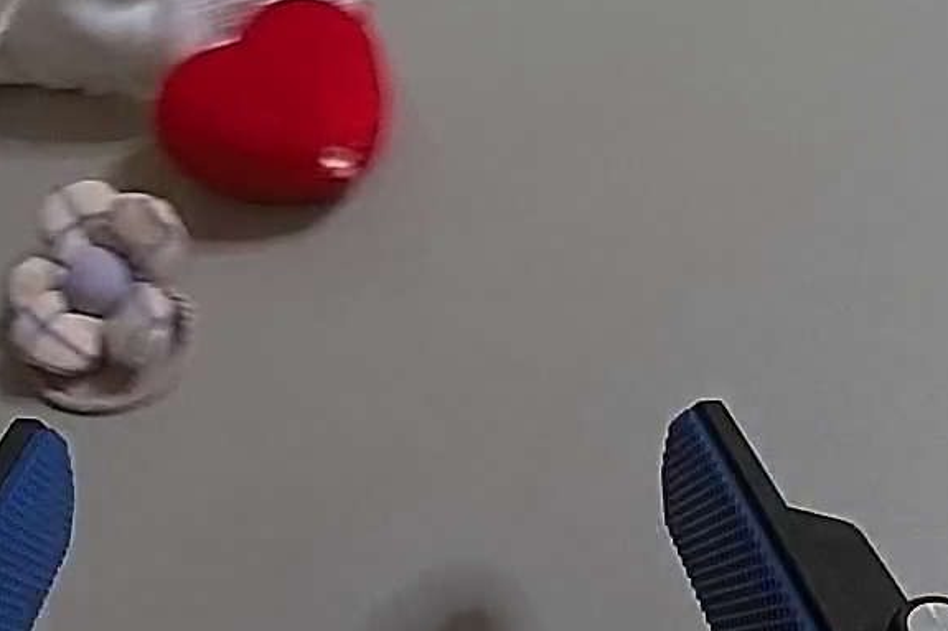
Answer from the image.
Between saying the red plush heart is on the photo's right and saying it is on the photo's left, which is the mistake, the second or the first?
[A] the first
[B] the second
A

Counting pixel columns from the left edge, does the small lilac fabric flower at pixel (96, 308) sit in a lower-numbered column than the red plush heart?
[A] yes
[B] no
A

